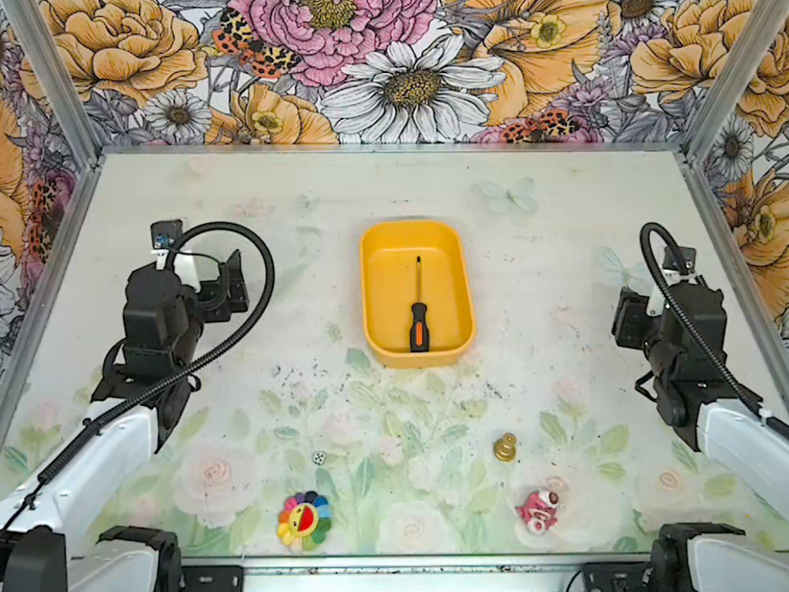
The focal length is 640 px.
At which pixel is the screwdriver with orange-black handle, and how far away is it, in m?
(420, 341), 0.941 m
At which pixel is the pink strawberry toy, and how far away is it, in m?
(538, 509), 0.778 m
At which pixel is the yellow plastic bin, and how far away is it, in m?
(391, 246), 1.091 m
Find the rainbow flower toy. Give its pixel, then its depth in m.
(305, 518), 0.801 m
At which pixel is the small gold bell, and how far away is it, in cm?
(504, 449), 85.0 cm
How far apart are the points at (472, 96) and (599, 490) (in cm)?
68.8
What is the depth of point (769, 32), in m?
1.05
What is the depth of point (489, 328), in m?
0.99
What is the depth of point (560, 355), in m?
0.97
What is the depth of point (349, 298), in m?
1.03
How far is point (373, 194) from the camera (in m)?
1.18
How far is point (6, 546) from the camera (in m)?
0.45
